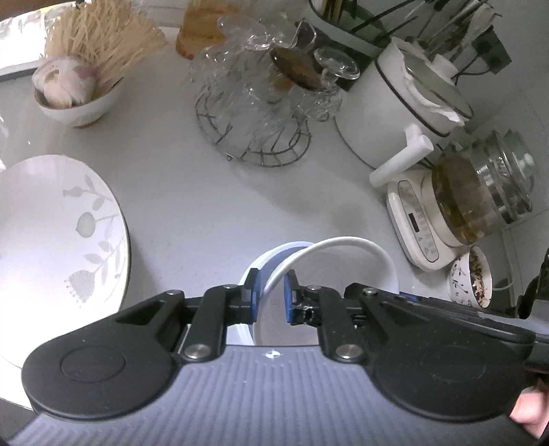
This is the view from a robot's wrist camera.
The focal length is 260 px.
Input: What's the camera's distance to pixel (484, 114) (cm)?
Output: 64.8 cm.
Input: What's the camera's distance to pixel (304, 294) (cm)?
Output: 11.2 cm.
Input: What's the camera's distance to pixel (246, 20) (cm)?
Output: 21.4 cm.
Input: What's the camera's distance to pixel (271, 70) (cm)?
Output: 21.1 cm.
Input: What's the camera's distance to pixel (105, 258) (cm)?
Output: 17.6 cm.
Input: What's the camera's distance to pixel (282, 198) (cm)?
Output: 31.3 cm.
